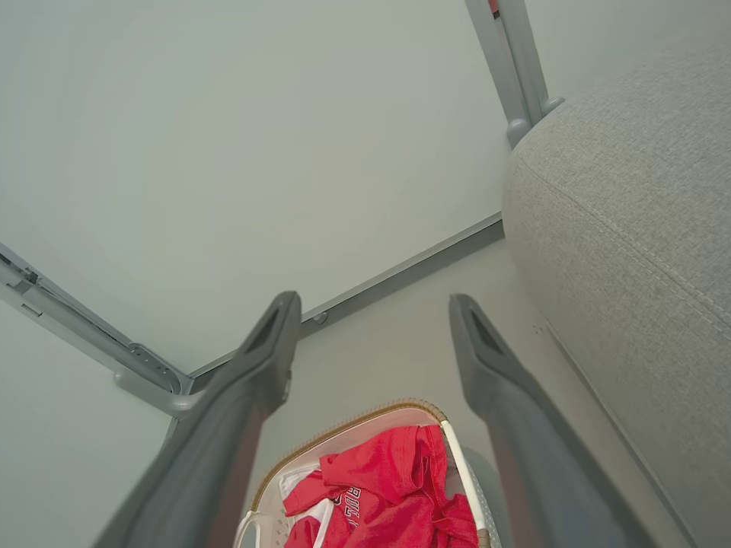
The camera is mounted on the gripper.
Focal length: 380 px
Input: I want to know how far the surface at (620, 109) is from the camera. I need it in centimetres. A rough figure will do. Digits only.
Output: 33
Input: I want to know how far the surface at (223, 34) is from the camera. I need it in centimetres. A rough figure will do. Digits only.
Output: 59
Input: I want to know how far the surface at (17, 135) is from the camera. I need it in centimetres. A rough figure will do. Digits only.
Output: 63
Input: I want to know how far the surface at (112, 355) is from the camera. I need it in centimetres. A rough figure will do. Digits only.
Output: 85
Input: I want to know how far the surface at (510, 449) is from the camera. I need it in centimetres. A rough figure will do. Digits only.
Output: 7
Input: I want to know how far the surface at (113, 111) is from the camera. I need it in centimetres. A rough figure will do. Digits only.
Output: 63
